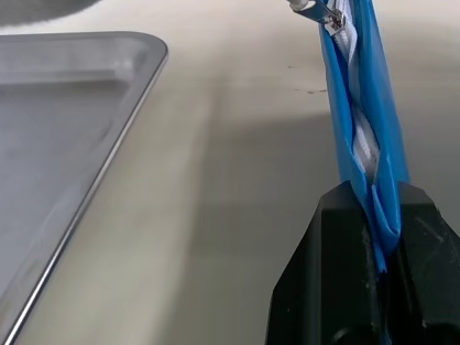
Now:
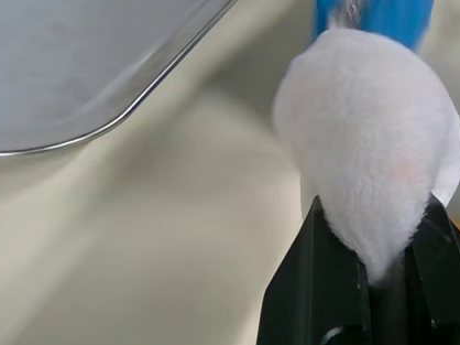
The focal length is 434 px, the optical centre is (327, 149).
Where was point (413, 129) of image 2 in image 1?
moved
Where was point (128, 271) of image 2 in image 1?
out of view
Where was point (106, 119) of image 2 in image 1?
out of view
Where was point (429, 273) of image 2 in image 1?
on the gripper
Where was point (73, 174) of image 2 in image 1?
out of view
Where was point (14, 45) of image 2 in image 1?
out of view
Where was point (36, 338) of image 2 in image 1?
out of view
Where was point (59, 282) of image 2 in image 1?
out of view
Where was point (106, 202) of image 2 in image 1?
out of view
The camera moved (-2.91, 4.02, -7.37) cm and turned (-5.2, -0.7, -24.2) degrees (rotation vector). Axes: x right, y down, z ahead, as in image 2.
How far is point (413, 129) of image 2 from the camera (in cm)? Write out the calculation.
Match in image 1: it moved, so can't triangulate
Estimated depth ≈ 7.1 cm
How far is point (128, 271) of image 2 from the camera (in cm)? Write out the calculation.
Match in image 1: out of view, so can't triangulate
Estimated depth ≈ 15.3 cm
